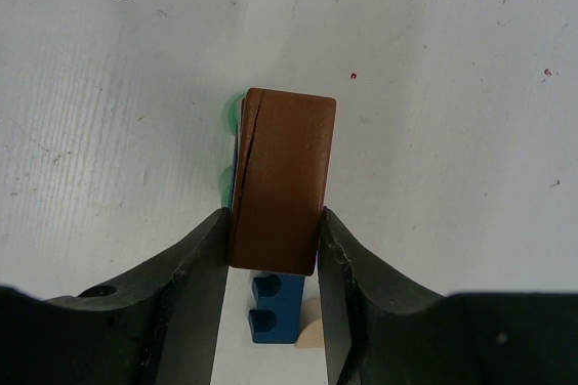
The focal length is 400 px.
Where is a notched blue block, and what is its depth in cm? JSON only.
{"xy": [276, 308], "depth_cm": 26.3}
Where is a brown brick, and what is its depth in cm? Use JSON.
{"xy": [283, 172], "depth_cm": 13.0}
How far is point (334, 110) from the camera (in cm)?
13.0
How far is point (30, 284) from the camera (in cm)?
25.7
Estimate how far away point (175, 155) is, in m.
0.26
